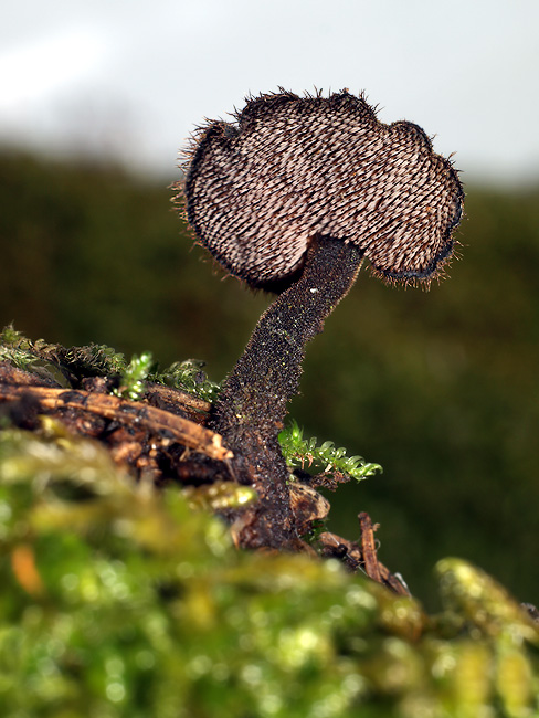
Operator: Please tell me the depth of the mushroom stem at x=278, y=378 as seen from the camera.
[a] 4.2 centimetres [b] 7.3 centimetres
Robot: [a]
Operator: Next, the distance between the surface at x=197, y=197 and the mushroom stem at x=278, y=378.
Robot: 1.2 centimetres.
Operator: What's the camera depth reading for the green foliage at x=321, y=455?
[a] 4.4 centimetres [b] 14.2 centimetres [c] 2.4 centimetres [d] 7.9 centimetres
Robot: [a]
